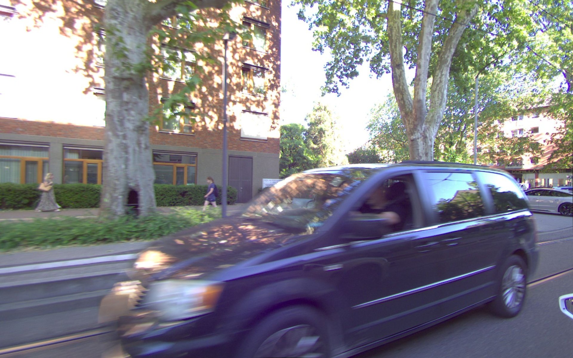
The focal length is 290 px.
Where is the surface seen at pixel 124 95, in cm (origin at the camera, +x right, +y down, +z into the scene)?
(-359, -180, 639)

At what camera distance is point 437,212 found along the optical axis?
120 inches

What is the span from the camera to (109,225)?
588 centimetres

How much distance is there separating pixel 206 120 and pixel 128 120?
1251cm

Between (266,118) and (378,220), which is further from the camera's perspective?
(266,118)

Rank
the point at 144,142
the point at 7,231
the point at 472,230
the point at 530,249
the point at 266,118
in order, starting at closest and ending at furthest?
the point at 472,230
the point at 530,249
the point at 7,231
the point at 144,142
the point at 266,118

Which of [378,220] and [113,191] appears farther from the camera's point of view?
[113,191]

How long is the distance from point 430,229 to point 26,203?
54.1 ft

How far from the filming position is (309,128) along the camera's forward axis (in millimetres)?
46090

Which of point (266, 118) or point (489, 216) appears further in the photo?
point (266, 118)

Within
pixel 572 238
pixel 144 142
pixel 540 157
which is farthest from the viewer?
pixel 540 157

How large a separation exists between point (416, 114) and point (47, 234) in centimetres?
1153

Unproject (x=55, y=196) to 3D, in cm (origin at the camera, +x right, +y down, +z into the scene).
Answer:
(-1057, 65, 1329)

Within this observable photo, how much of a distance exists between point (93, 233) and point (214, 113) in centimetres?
1419

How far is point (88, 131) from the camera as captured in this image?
50.3ft

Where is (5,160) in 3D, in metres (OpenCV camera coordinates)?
(-13.60, -0.94, 14.10)

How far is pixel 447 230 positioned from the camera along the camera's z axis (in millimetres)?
2808

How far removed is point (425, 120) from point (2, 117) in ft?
62.1

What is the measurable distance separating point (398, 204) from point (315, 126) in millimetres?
44941

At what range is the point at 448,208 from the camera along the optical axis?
9.40ft

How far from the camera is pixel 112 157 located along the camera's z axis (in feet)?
20.4

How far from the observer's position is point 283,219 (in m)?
2.92

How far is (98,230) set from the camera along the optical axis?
18.6 ft
